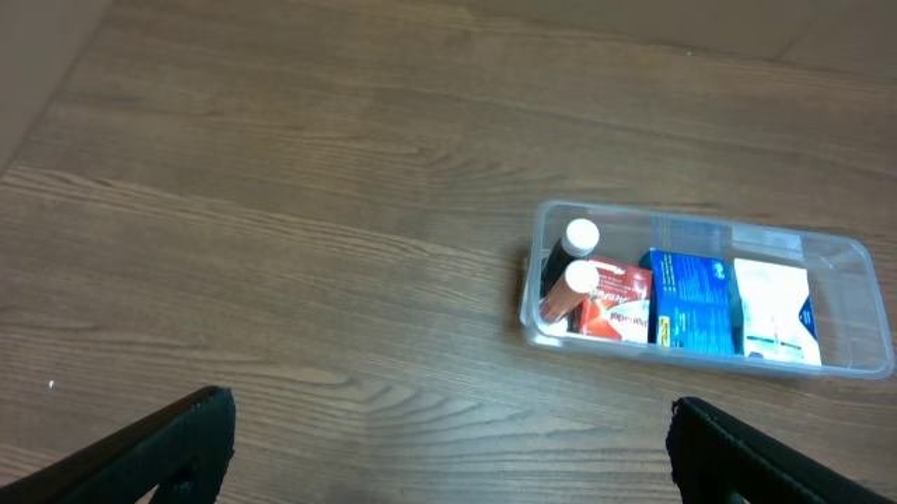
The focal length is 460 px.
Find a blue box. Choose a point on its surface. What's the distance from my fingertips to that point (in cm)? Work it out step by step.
Where the fingertips would meet: pixel (446, 414), depth ≈ 9.5 cm
Blue box: pixel (690, 296), depth ≈ 46.8 cm
Ahead = object depth − fingertip depth = 46.8 − 9.5 = 37.3 cm
Right of the fingertips ≈ 24.9 cm
Down from the fingertips ≈ 1.0 cm
Total distance = √(ahead² + right² + down²) = √(37.3² + 24.9² + 1.0²) = 44.9 cm
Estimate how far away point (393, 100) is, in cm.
59.1
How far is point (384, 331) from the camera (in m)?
0.48
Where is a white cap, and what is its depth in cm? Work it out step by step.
Location: (580, 237)
Edges: (573, 255), (588, 220)
Apparent size = √((588 − 573)² + (255 − 220)²) = 38 px
Real size ≈ 3.4 cm
Distance from the camera = focal length × real size / apparent size = 460 × 3.4 / 38 = 41.2 cm
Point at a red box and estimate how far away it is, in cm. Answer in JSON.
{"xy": [614, 315], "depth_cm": 46.1}
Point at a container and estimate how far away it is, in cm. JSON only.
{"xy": [833, 258], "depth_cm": 44.2}
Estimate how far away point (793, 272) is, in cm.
47.2
